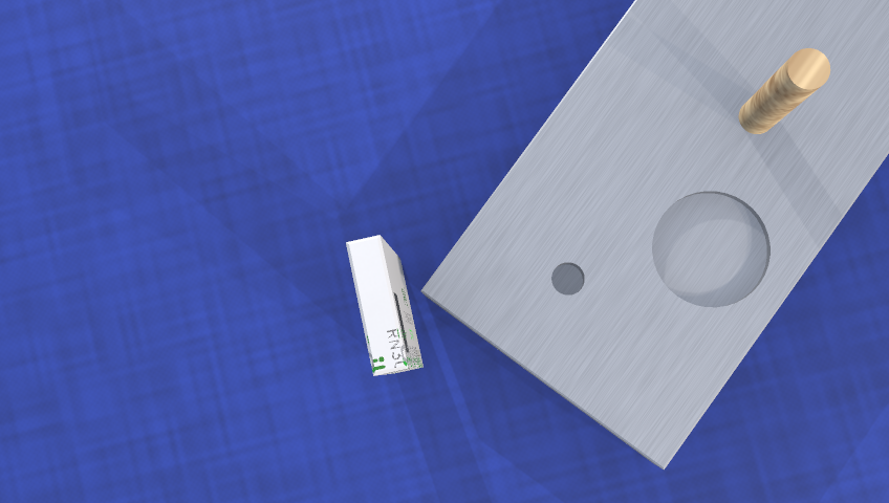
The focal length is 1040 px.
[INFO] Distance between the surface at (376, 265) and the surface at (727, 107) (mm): 117
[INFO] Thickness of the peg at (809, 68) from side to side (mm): 10
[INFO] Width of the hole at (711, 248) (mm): 33
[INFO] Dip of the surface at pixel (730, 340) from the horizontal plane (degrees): 0
